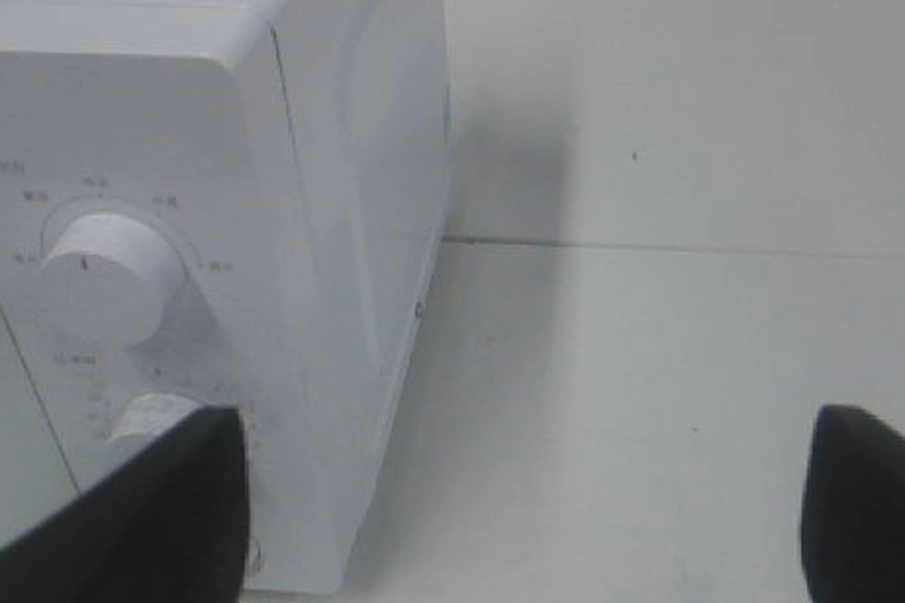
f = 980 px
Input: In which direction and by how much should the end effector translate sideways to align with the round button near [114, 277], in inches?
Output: 4.4 inches left
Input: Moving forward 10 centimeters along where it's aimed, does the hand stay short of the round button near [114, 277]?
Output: yes
